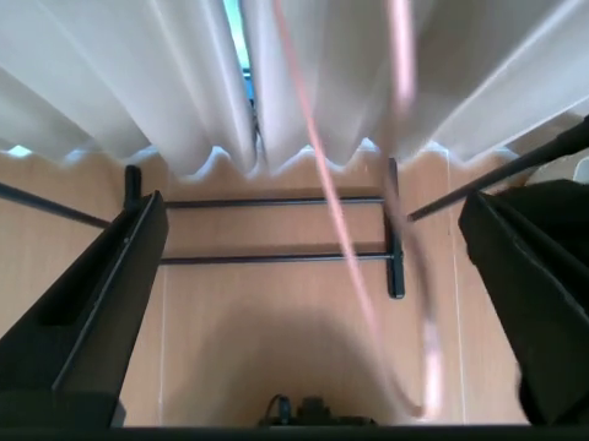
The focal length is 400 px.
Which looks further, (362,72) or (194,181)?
(194,181)

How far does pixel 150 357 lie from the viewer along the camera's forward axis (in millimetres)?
1119

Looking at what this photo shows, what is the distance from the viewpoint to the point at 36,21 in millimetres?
575

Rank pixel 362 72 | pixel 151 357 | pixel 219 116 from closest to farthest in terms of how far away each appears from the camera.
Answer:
pixel 362 72 → pixel 219 116 → pixel 151 357

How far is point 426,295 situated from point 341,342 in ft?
0.909

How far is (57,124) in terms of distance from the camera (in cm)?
102.0

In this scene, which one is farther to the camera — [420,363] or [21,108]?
[420,363]

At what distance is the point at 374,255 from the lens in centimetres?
116.2

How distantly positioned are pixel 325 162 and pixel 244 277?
0.416 m

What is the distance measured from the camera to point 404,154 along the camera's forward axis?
1142mm

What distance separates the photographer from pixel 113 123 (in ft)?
3.080

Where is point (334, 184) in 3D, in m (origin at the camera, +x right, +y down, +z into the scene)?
(0.119, -0.109, 1.211)

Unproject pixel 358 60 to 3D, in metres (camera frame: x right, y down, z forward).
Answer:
(0.106, -0.265, 0.666)

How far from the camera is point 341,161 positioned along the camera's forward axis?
1.142m

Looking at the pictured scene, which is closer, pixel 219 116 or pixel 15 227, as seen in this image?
pixel 219 116

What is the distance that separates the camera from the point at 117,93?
66.6 cm

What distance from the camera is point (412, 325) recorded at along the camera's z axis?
1153 millimetres

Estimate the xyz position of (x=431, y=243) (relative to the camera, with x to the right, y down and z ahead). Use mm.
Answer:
(403, 66, 1193)

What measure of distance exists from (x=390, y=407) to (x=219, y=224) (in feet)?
2.320

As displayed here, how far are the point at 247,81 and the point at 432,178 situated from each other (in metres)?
0.727

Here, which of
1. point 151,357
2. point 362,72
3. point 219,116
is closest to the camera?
point 362,72

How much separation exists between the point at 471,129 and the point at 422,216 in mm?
321

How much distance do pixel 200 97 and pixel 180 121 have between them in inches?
3.09
